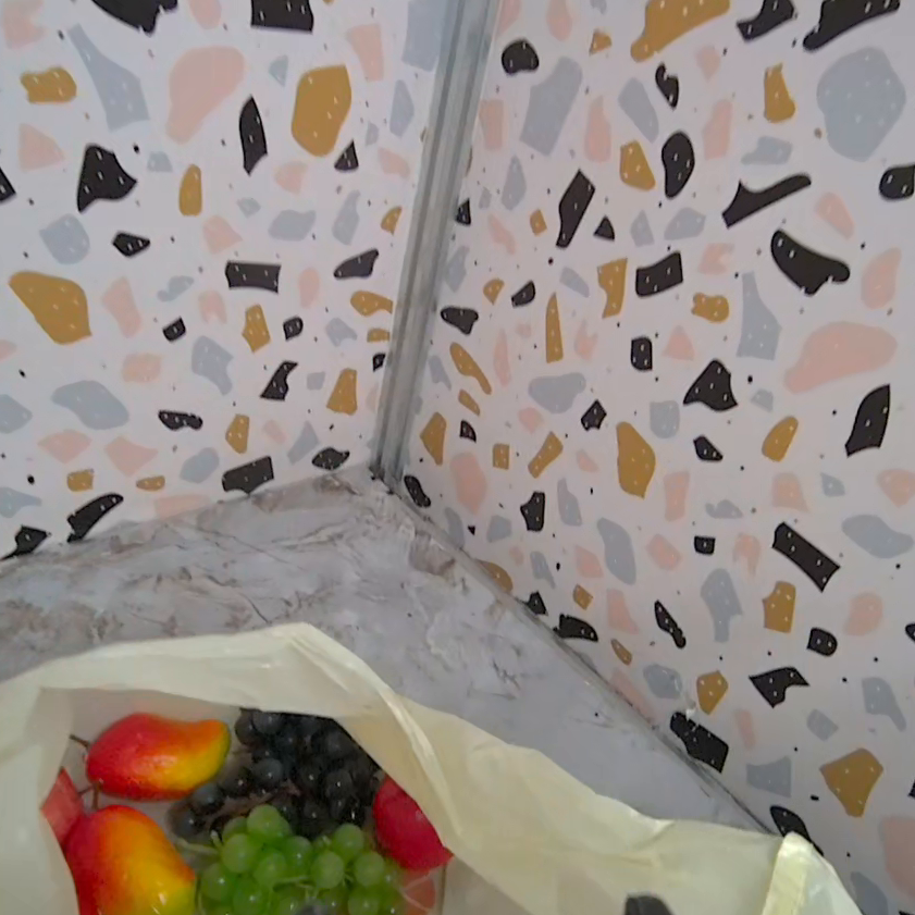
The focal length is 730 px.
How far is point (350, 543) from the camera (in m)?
0.706
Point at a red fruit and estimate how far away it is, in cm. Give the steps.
Position in the image: (153, 756)
Edges: (89, 750), (222, 764)
Apparent size = √((222 − 89)² + (764 − 750)²) = 134 px
Actual size ≈ 8.1 cm
Depth = focal length × actual size / apparent size = 730 × 8.1 / 134 = 44.1 cm
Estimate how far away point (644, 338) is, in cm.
61.1
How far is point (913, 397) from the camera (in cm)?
48.8
